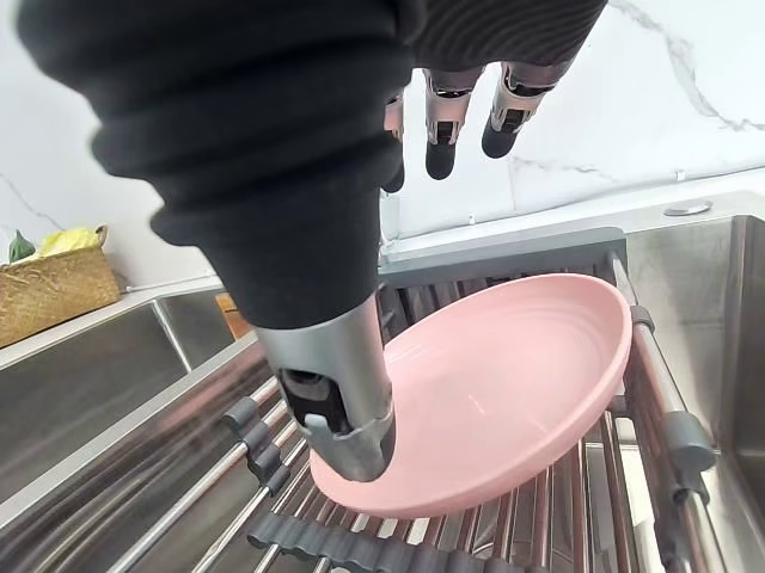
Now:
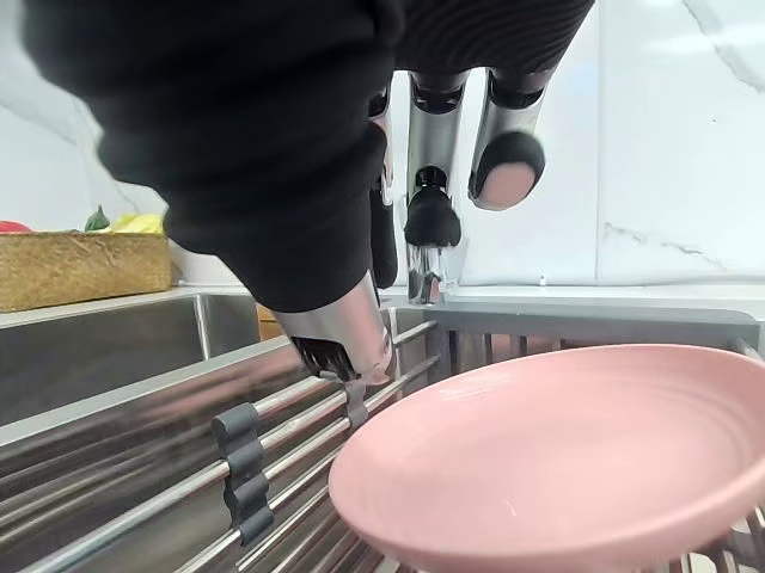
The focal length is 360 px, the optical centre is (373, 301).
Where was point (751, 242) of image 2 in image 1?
[634, 154]
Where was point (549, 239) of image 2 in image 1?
[470, 180]
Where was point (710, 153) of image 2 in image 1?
[594, 76]
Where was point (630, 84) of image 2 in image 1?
hidden
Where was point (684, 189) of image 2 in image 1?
[576, 114]
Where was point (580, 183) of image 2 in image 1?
hidden
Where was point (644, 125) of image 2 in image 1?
hidden
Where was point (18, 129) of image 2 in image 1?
out of view
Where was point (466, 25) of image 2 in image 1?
on the gripper
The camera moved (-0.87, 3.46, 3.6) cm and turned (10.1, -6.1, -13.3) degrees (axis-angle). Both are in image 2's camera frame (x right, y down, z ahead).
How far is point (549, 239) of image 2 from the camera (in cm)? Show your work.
In image 1: (470, 180)
Lens distortion: small
Without the rotation = (470, 180) rotated by (-10.1, 6.1, 13.3) degrees = (526, 273)
Shift in y = 273 - 239 = 34 px
Pixels from centre = 273 - 301 = -28 px
Depth = (focal length * move down - pixels from centre * move ahead) / shift = (360 * 3.46 - (-28) * 3.6) / 34 = (1245.6 - (-100.8)) / 34 = 1346.4 / 34 = 39.6 cm
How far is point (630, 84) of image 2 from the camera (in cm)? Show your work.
In image 1: hidden, so can't triangulate
Depth: about 35.0 cm
